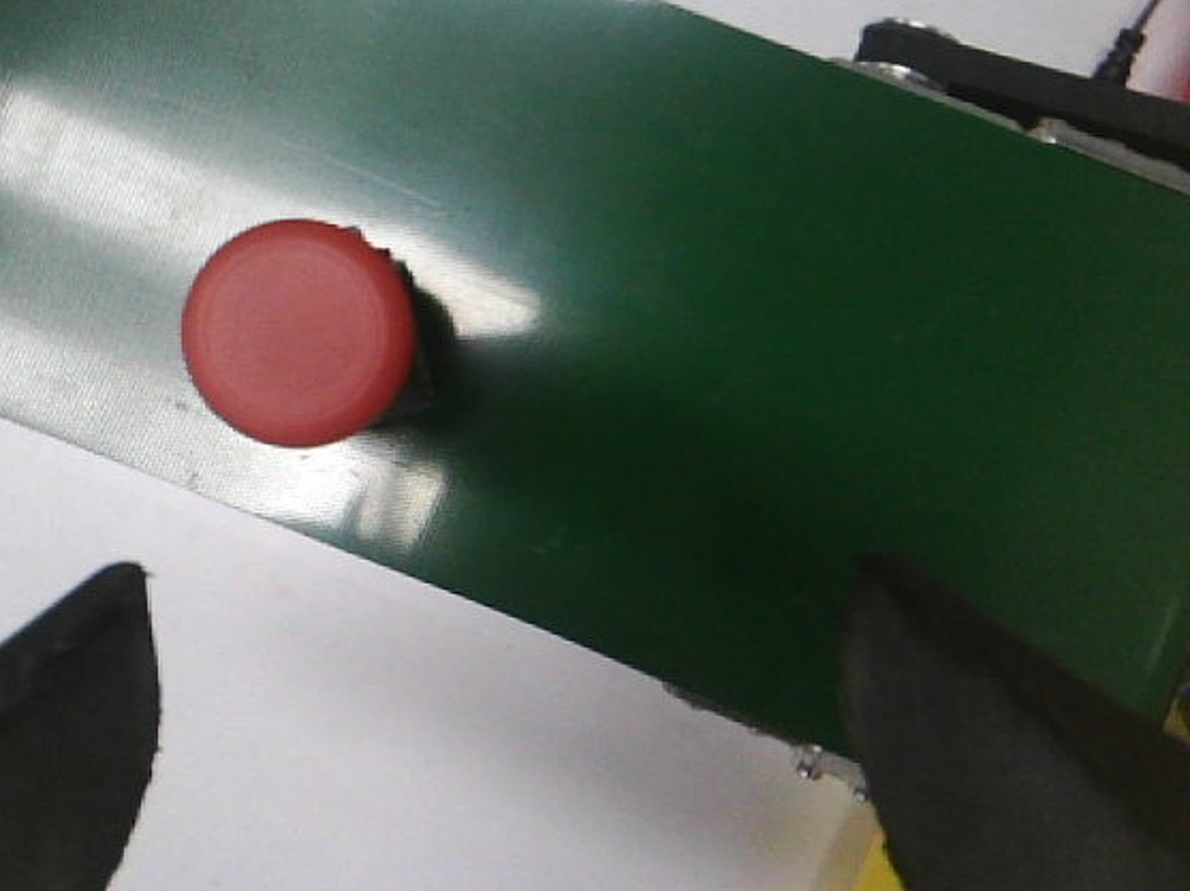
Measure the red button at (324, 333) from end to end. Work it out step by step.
Actual size ≈ 3.2 cm
Opposite edges: (182, 333), (413, 333)
Size in the image = 413 - 182 = 231 px
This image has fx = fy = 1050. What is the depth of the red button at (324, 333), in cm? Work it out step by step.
Distance = focal length * actual size / size in the image = 1050 * 3.2 / 231 = 14.5 cm
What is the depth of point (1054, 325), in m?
0.244
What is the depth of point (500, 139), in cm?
24.5
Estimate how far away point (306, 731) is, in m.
0.315
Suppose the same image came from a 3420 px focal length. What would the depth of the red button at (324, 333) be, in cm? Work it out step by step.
Distance = focal length * actual size / size in the image = 3420 * 3.2 / 231 = 47.4 cm
